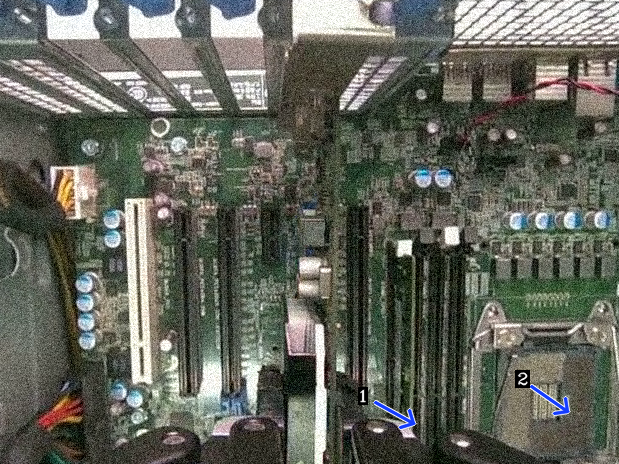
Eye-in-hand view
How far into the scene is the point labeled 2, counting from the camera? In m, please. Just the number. 0.245
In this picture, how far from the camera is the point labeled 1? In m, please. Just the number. 0.240
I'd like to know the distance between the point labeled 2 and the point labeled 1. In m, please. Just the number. 0.078
